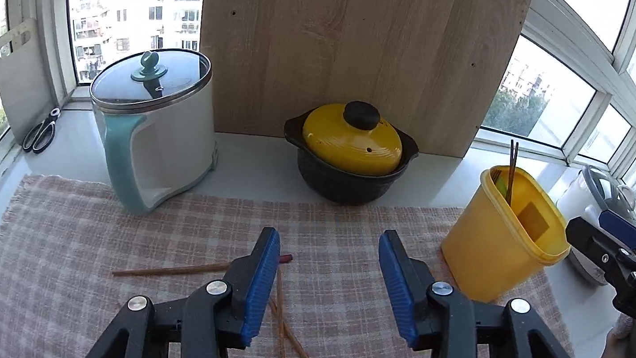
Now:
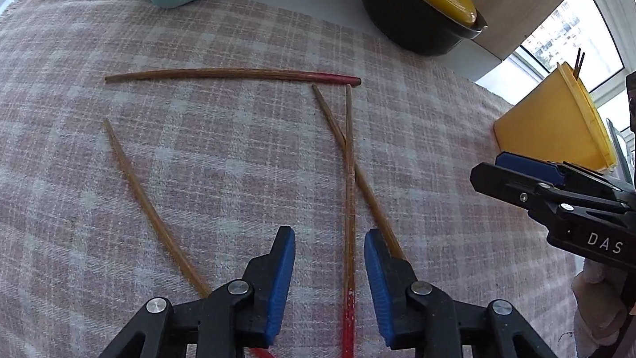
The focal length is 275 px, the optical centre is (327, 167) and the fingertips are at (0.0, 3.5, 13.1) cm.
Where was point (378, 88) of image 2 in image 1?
[309, 258]
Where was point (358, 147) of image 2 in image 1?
[290, 312]
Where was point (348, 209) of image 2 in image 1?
out of view
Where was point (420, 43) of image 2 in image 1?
[352, 198]
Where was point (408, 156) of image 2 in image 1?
[337, 310]
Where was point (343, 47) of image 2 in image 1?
[279, 226]
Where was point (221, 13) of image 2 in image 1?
[183, 213]
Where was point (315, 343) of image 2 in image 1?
out of view
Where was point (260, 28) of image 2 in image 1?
[212, 224]
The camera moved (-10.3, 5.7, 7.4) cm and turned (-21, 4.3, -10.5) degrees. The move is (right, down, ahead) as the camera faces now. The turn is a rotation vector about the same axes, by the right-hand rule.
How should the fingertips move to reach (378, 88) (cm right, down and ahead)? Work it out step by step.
In image 1: (309, 258)
Lens distortion: small
Without the rotation = (309, 258) rotated by (21, -4.3, 10.5) degrees = (283, 148)
Disparity in x = 283 - 378 = -95 px
Pixels from centre = 283 - 327 = -44 px
Depth = (focal length * move right - pixels from centre * move ahead) / disparity = (275 * (-10.3) - (-44) * 7.4) / (-95) = (-2832.5 - (-325.6)) / (-95) = -2506.9 / (-95) = 26.4 cm
Right of the camera: about 5.1 cm
Down from the camera: about -7.8 cm
From the fingertips = (right, down, depth) - fingertips = (5.1, -7.8, 26.4) - (0.0, 3.5, 13.1) = (5.1, -11.3, 13.3) cm
Would the fingertips close on that exact spot? no
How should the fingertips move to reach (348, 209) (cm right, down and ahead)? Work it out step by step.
In image 1: out of view, so can't triangulate
Depth: about 19.2 cm
Right of the camera = (x - centre x) * depth / focal length = (348 - 327) * 19.2 / 275 = 1.5 cm
Down from the camera = (y - centre y) * depth / focal length = (209 - 167) * 19.2 / 275 = 2.9 cm
From the fingertips = (right, down, depth) - fingertips = (1.5, 2.9, 19.2) - (0.0, 3.5, 13.1) = (1.5, -0.6, 6.1) cm
Would the fingertips close on that exact spot? no
